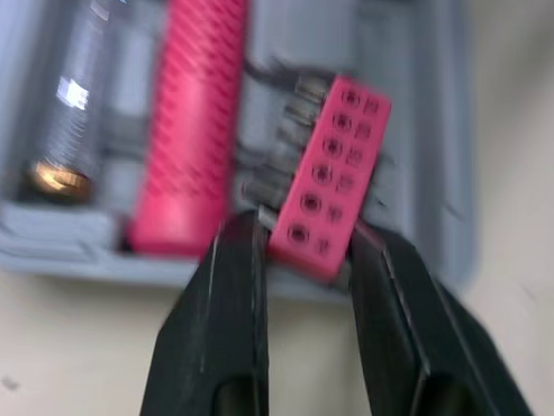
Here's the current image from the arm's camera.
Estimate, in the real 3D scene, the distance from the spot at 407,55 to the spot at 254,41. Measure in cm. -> 4.7
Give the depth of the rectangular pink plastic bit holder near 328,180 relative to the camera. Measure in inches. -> 4.0
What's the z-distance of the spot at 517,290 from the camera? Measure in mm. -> 123
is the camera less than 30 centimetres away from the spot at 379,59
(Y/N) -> Y
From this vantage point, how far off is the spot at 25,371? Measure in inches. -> 4.6
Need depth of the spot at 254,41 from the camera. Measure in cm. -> 12.7
